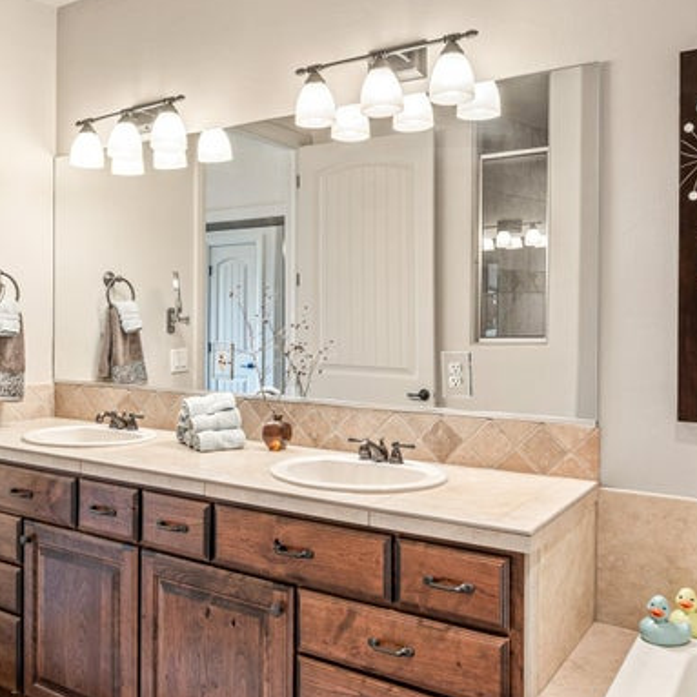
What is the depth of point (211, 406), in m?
2.440
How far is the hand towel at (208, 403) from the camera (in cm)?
247.1
